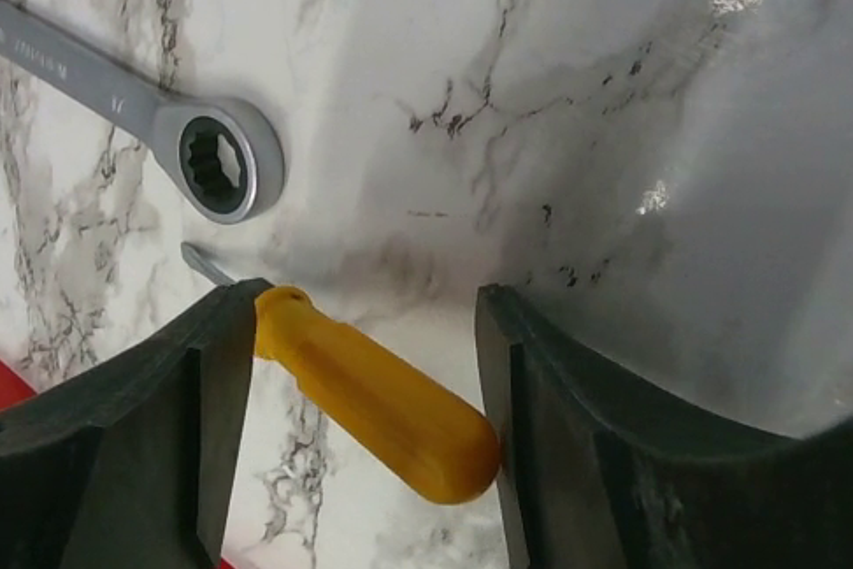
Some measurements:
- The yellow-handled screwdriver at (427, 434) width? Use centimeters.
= 1.7
